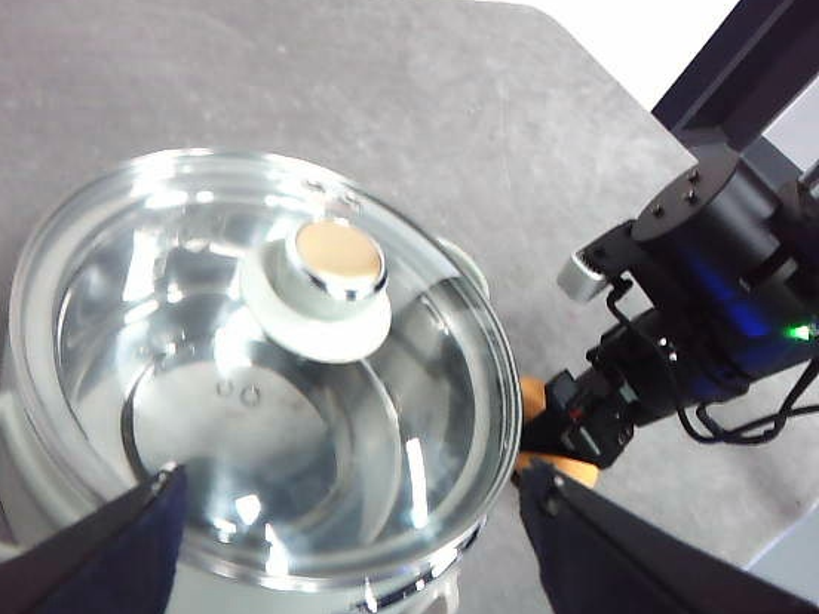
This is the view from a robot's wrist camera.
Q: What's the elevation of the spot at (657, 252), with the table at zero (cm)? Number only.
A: 19.9
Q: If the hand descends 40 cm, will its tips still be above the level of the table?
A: no
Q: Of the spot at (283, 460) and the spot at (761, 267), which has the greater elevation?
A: spot at (761, 267)
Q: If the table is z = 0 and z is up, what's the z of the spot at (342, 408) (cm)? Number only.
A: 3.5
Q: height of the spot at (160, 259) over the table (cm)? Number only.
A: 9.6
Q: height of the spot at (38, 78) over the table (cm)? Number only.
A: 0.0
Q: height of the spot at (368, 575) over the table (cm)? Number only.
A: 13.7
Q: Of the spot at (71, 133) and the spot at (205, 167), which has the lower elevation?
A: spot at (71, 133)
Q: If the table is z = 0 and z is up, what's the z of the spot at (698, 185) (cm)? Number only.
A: 23.2
